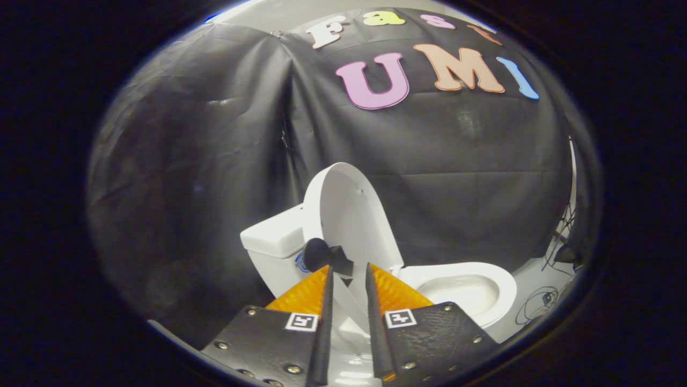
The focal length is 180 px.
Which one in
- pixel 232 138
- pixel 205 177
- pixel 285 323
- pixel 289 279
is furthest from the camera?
pixel 232 138

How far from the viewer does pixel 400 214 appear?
752mm

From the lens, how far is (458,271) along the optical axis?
1.380 feet

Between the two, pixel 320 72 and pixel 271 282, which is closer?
pixel 271 282

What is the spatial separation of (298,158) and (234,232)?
419 mm

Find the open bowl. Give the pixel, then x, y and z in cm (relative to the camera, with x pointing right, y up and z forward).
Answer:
(472,290), at (37.7, -31.2, 36.3)

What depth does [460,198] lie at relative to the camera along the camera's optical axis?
62.1 cm

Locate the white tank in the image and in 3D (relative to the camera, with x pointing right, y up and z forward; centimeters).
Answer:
[273,236], at (-10.3, -5.8, 22.6)

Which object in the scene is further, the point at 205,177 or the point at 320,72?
the point at 320,72

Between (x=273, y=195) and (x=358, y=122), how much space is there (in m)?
0.499

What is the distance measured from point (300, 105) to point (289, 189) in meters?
0.447

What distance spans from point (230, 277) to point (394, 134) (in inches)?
34.28

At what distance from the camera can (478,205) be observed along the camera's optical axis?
59.1cm

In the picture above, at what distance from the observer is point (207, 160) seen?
400 mm

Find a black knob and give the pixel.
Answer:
(318, 253)

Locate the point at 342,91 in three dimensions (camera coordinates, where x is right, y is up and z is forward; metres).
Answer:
(-0.028, 0.586, 0.678)

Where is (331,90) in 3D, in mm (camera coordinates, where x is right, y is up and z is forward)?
(-78, 609, 687)

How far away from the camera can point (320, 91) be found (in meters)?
0.697

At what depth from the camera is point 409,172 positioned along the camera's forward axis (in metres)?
0.685

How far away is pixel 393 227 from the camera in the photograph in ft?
2.572
